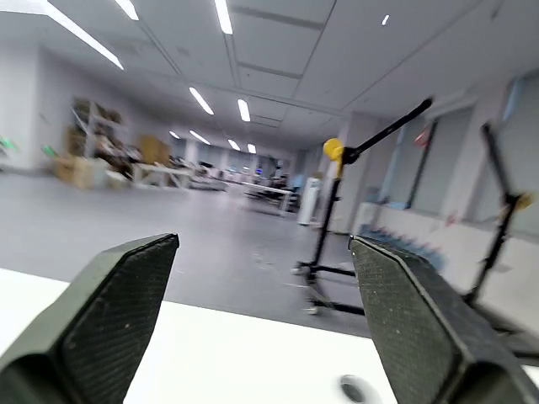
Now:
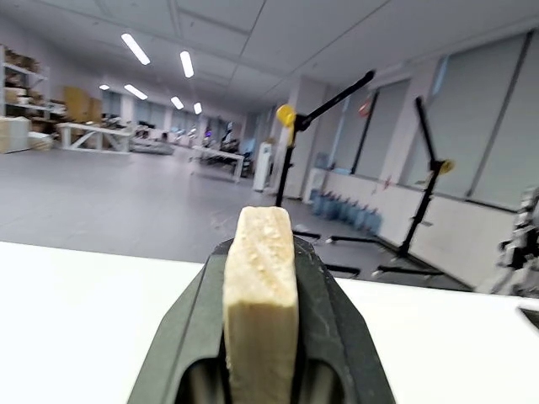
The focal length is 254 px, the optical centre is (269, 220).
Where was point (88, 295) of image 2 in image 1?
hidden
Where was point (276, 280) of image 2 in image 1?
out of view
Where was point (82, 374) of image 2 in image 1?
out of view
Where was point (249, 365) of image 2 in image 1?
out of view
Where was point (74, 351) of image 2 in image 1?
out of view
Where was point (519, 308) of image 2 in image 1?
out of view
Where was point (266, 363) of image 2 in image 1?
out of view
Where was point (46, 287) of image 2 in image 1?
hidden
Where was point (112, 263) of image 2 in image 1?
hidden
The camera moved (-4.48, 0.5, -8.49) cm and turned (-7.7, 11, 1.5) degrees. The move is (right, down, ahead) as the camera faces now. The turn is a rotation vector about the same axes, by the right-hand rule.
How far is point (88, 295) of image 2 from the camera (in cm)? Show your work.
In image 1: hidden, so can't triangulate
Depth ≈ 37.9 cm
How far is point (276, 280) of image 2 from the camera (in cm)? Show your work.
In image 1: out of view, so can't triangulate
Depth ≈ 5.8 cm
